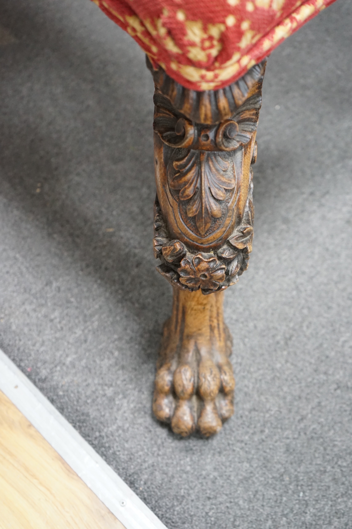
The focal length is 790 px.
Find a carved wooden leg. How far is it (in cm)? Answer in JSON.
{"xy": [202, 238], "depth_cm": 78.1}
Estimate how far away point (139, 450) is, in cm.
93.0
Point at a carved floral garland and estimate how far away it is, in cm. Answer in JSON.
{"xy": [200, 262], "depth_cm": 78.4}
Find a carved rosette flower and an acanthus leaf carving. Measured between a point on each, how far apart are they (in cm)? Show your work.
Carved rosette flower: pixel (202, 272), depth ≈ 78.9 cm
Acanthus leaf carving: pixel (202, 185), depth ≈ 75.5 cm
Offset in the image plane ≈ 8.3 cm
Depth offset = 78.9 - 75.5 = 3.4 cm
Straight-line distance = √(offset in the image plane² + depth offset²) = √(8.3² + 3.4²) = 9.0 cm
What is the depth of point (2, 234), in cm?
116.7
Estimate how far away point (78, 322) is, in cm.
105.4
